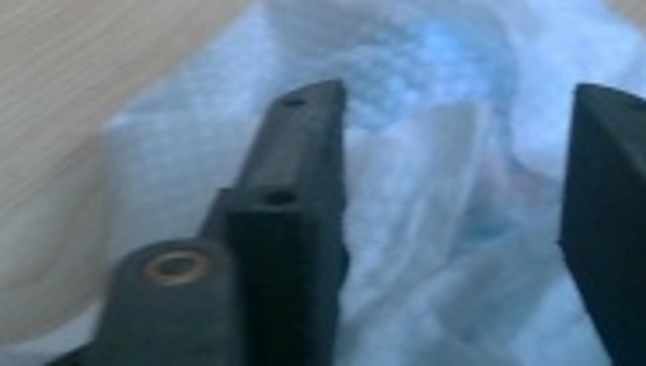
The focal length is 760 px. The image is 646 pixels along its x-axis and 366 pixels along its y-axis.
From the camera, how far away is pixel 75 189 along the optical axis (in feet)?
0.598

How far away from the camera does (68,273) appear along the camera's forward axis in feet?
0.579

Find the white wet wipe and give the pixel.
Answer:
(469, 210)

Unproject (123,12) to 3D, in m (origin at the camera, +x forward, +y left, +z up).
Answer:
(0.198, 0.051, 0.044)

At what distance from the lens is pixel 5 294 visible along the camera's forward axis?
173 millimetres

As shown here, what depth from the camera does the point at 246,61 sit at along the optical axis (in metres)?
0.186

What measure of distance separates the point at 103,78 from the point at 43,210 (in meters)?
0.035

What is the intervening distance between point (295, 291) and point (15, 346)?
11.0 cm

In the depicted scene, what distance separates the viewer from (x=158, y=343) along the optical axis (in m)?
0.064

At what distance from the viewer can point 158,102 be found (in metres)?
0.182

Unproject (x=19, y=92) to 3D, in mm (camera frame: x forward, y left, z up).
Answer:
(188, 73, 22)

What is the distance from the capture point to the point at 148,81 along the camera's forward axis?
19.3 centimetres

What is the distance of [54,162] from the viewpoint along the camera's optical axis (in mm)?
184
